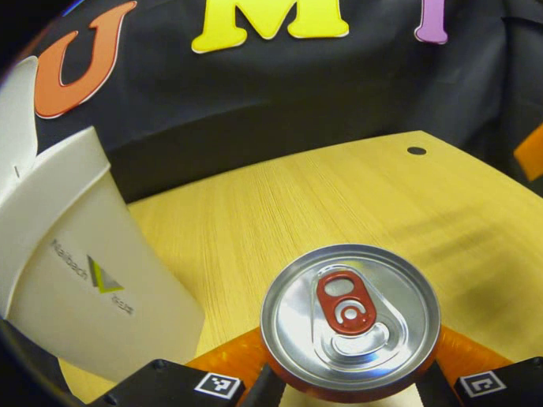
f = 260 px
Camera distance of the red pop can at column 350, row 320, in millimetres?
Around 84 millimetres.
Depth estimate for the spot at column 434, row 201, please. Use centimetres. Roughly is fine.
Around 41 centimetres.
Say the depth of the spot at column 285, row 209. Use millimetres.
Around 485 millimetres.
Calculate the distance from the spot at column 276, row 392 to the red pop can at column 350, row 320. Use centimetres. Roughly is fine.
Around 5 centimetres.
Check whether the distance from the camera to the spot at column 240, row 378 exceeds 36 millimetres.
Yes.
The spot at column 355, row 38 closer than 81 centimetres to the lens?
Yes.
